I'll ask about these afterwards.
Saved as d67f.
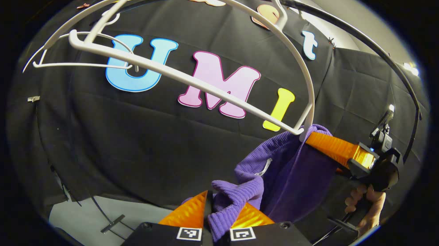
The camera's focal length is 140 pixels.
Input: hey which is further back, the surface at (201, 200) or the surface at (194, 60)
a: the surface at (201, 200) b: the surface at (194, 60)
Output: b: the surface at (194, 60)
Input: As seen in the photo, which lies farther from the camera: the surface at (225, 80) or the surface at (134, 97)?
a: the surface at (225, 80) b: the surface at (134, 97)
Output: a: the surface at (225, 80)
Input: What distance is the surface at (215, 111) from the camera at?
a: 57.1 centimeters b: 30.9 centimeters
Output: a: 57.1 centimeters
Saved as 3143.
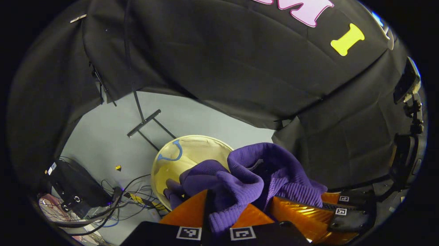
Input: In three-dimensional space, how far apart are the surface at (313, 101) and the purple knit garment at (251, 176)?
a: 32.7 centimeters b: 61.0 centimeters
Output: b: 61.0 centimeters
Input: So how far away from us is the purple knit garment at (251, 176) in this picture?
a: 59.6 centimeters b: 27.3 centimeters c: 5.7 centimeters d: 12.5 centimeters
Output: d: 12.5 centimeters
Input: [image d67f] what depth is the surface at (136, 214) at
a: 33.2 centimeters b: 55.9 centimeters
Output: b: 55.9 centimeters
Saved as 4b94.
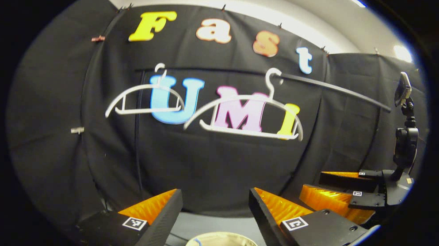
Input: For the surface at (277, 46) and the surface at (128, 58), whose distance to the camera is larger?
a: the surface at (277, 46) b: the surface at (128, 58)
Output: a: the surface at (277, 46)
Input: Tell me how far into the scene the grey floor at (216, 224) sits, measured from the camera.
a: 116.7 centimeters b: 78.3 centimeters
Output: b: 78.3 centimeters
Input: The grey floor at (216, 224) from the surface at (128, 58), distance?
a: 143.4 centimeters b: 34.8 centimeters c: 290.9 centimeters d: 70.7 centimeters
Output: a: 143.4 centimeters
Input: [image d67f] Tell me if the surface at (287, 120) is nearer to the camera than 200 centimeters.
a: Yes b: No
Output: a: Yes
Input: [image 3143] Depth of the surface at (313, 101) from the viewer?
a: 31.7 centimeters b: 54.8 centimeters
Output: b: 54.8 centimeters
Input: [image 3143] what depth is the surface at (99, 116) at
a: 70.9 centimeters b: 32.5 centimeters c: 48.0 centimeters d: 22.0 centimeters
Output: a: 70.9 centimeters
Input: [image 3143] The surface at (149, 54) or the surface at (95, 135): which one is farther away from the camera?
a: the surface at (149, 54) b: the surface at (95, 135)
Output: b: the surface at (95, 135)
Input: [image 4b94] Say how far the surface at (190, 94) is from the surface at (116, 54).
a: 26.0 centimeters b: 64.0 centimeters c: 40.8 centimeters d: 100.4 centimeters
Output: b: 64.0 centimeters
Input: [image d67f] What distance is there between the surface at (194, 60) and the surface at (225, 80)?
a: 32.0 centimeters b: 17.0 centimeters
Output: b: 17.0 centimeters
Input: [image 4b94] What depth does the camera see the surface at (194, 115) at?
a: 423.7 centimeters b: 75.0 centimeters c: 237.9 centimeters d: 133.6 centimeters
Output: b: 75.0 centimeters
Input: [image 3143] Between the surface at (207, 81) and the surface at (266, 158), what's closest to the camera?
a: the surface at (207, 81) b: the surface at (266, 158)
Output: b: the surface at (266, 158)
